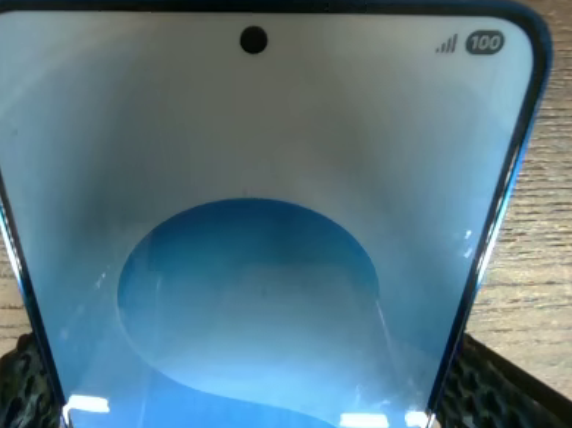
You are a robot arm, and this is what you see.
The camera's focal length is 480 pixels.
### Quick one: in the hand's frame, is the phone up or down from the tool line, and how far?
A: 1.9 inches up
B: 1.9 inches down
A

